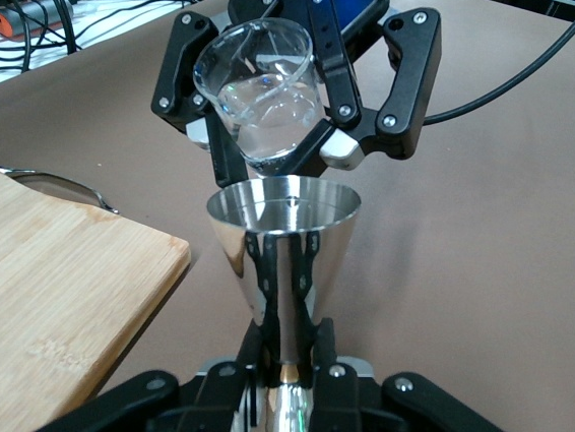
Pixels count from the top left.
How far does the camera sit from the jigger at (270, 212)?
It's about 0.143 metres away.
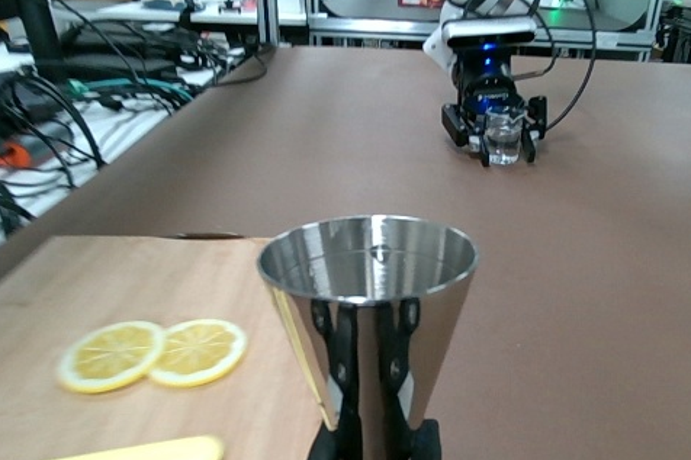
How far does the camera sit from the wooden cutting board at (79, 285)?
It's about 0.390 metres away.
